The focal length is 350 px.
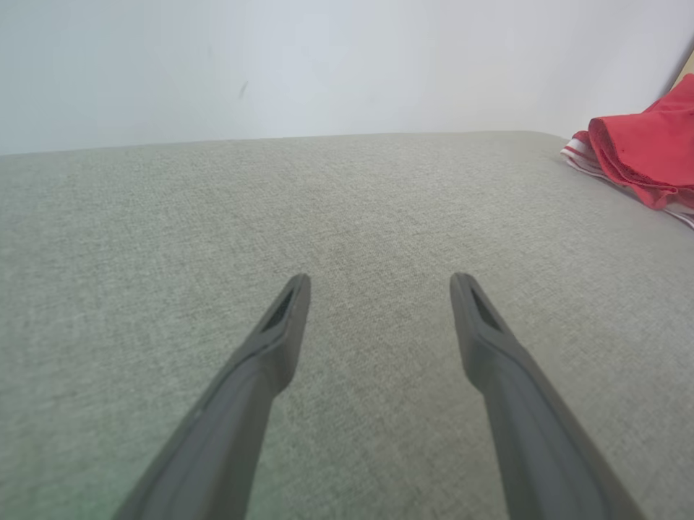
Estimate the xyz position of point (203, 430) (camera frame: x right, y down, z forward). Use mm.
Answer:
(-25, 30, 62)

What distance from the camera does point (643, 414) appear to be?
0.12 metres

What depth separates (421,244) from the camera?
175mm

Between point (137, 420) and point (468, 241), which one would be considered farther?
point (468, 241)

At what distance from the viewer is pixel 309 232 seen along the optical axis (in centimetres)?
16.9

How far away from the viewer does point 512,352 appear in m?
0.07

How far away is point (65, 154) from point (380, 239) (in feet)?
0.63

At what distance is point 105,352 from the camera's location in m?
0.10

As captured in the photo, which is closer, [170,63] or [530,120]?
[170,63]

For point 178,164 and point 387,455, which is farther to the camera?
point 178,164

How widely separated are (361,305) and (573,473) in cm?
9.2

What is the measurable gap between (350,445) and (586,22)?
34.33 inches

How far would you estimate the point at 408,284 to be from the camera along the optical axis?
149 millimetres

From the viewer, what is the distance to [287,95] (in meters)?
0.45

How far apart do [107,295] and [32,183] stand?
10.5cm

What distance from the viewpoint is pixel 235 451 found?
6.3cm

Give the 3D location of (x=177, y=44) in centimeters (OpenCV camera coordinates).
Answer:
(-16.8, -21.6, 36.1)
